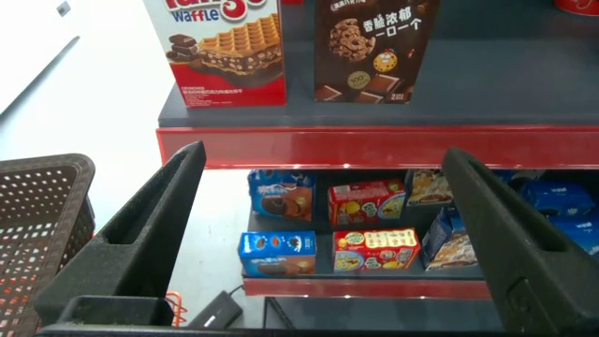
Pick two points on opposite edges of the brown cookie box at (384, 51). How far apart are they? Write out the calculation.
Actual size ~ 9.1 cm
Edge pixels: (314, 50), (424, 52)
Size in pixels = sqrt((424 - 314)**2 + (52 - 50)**2) = 110 px
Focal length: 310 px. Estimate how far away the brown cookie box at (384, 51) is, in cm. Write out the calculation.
Depth = focal length * actual size / size in pixels = 310 * 9.1 / 110 = 25.6 cm
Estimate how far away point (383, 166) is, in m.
0.29
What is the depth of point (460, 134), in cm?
27.6
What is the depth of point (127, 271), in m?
0.07
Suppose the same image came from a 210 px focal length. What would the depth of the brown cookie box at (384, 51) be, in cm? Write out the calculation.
Depth = focal length * actual size / size in pixels = 210 * 9.1 / 110 = 17.4 cm
